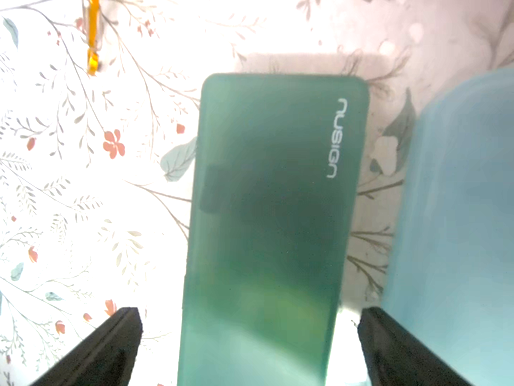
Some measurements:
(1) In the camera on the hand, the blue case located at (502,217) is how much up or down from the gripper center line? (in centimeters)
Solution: up 3.5
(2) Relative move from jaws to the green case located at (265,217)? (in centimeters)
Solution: right 0.6, up 2.9, forward 2.6
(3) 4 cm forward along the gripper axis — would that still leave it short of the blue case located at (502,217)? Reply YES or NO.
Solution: NO
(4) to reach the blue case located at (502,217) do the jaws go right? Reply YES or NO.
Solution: YES
